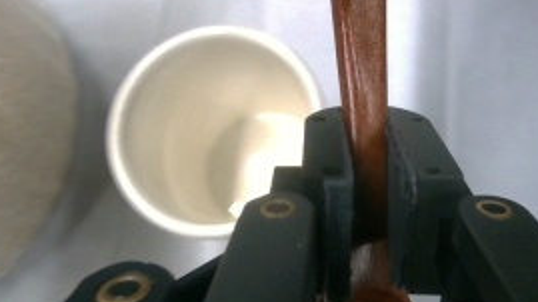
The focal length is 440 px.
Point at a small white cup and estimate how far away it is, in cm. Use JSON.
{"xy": [219, 97], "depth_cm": 16.6}
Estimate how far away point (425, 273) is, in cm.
9.2
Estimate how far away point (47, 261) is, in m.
0.194
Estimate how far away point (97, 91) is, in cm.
20.5
